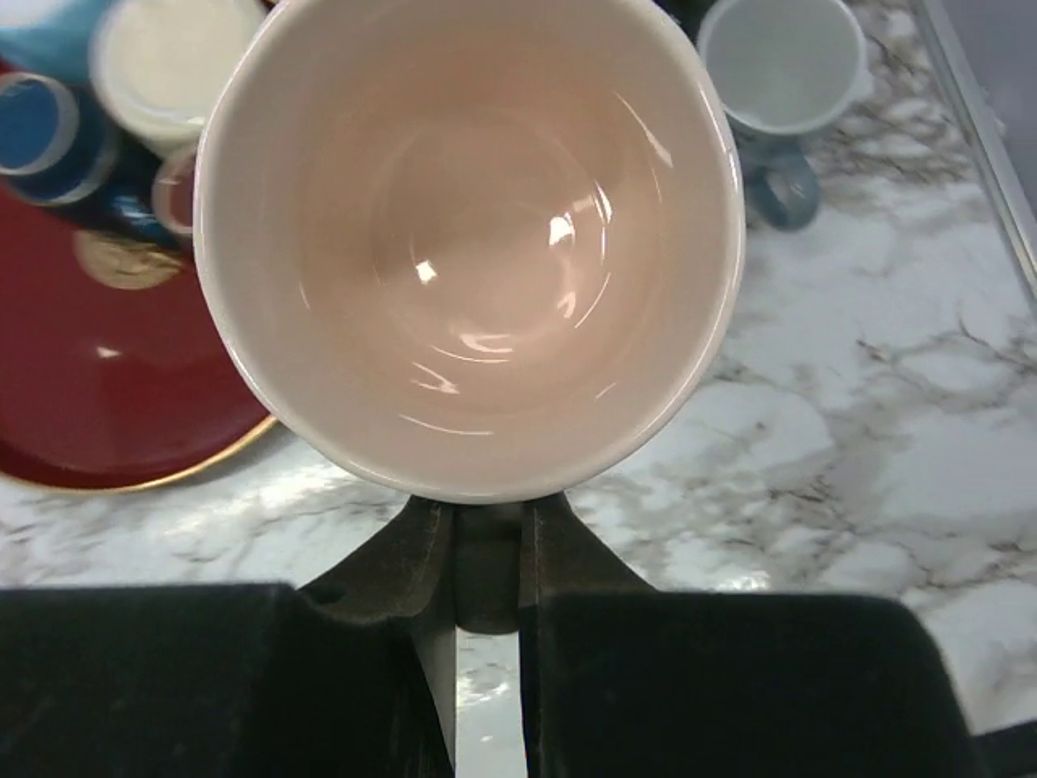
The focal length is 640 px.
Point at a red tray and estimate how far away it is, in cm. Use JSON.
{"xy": [123, 396], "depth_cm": 35.6}
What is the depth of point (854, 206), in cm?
34.1
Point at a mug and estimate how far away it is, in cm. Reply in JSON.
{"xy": [470, 206], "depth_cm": 13.9}
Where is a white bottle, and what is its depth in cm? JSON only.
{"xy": [164, 55], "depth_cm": 28.4}
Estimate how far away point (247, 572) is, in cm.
34.3
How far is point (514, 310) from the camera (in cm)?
14.1
